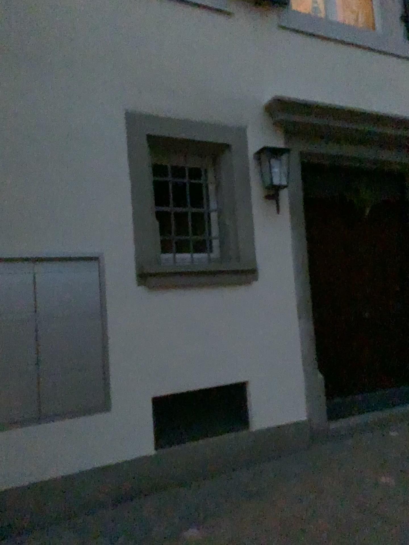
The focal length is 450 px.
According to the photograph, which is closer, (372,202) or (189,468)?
(189,468)

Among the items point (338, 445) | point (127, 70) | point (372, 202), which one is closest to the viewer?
point (127, 70)

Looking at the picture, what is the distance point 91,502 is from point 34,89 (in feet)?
8.60

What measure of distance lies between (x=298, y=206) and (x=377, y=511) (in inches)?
88.1

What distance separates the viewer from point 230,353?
3.36m

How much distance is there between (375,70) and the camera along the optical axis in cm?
431

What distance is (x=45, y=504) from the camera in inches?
104

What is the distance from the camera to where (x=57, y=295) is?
9.25ft

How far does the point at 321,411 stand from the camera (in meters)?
3.72

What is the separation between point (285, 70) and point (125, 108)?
4.98 feet

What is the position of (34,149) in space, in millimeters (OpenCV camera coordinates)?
(-1072, -744, 2855)

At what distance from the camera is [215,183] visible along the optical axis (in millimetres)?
3643

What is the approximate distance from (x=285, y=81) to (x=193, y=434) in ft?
9.69

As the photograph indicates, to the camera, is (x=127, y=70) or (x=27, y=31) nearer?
(x=27, y=31)

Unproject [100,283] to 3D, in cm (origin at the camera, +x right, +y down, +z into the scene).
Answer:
(-68, 11, 295)

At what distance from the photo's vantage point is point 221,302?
11.0ft

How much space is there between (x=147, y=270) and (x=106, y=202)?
0.53 meters

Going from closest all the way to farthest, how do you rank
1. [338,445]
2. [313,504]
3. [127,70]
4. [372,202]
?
[313,504] < [127,70] < [338,445] < [372,202]

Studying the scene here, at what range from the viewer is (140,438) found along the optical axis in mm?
2982

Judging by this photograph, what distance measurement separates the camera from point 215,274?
3.33m

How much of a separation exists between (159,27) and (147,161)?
1.02 metres

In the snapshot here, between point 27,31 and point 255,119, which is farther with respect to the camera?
point 255,119

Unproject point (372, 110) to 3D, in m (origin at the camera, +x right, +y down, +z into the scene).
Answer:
(1.57, -1.45, 4.20)
